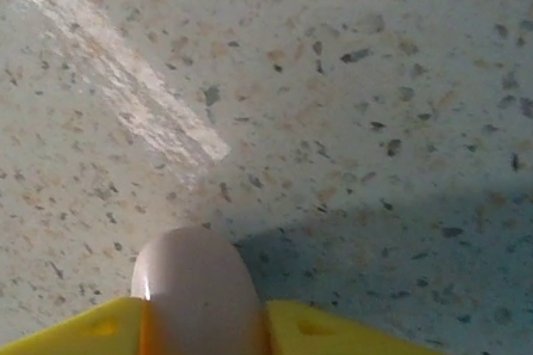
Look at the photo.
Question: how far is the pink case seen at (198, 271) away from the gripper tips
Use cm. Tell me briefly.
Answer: Around 1.0 centimeters, I'd say.

